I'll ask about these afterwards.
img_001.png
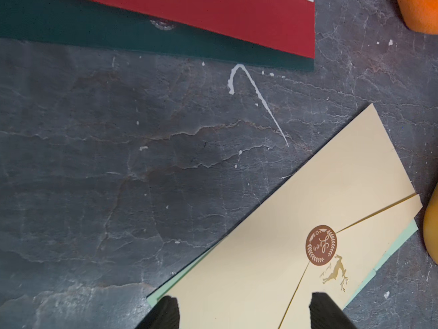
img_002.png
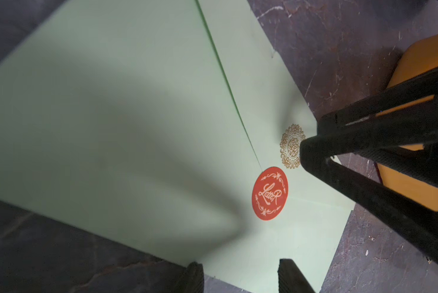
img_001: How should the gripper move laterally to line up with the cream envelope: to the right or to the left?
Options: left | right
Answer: right
